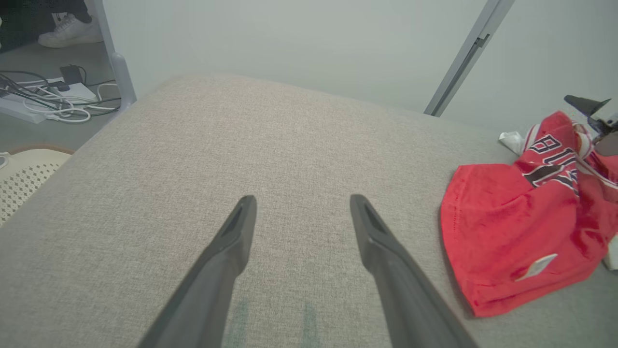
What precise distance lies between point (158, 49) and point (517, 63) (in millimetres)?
1034

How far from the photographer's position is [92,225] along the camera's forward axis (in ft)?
0.602

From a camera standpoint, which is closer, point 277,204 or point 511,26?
point 277,204

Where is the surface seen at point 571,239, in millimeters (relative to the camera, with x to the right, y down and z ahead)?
(277, 59, 237)

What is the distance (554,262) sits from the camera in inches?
8.56

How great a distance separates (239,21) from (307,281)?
68.4cm

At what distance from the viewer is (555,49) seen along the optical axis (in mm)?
617

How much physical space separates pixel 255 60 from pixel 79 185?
0.593m

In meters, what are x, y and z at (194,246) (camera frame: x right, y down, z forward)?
(-0.091, 0.048, 0.185)

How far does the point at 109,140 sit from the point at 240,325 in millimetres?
251

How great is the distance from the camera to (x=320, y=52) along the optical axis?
65.7 cm

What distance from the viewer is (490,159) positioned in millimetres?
365

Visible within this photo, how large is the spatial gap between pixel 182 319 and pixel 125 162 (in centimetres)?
24.6

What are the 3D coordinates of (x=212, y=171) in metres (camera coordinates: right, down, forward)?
(-0.098, -0.014, 0.240)

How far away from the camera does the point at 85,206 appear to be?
19.5 cm

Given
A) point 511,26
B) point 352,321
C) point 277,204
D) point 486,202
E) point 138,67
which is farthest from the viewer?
point 138,67

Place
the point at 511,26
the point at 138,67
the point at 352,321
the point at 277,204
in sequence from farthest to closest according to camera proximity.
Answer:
the point at 138,67
the point at 511,26
the point at 277,204
the point at 352,321

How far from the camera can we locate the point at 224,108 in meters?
0.330

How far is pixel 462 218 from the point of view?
9.23 inches

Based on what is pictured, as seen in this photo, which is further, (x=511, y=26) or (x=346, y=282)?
(x=511, y=26)

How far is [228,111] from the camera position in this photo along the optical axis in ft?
1.068

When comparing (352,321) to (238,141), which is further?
(238,141)

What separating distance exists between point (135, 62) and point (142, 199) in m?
0.720
